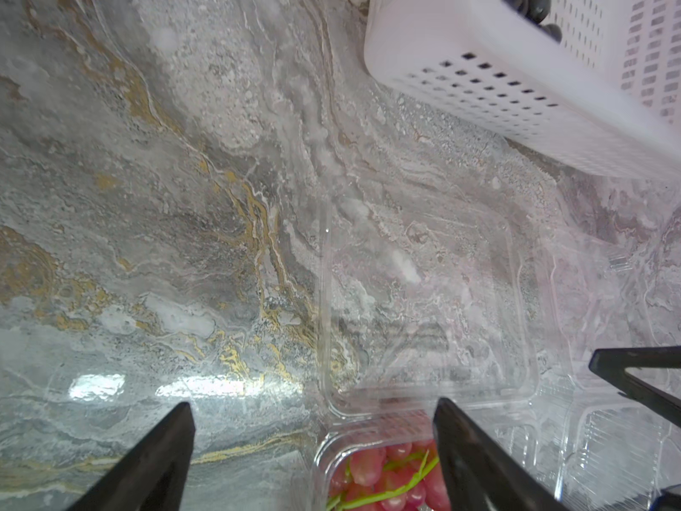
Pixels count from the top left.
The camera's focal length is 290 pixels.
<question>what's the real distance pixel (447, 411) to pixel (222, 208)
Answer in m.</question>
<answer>roughly 0.138 meters</answer>
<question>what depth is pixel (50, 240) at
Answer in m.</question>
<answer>roughly 0.123 meters</answer>
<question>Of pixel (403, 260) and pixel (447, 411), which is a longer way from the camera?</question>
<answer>pixel (403, 260)</answer>
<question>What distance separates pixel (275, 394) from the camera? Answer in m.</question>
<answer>roughly 0.180 meters</answer>
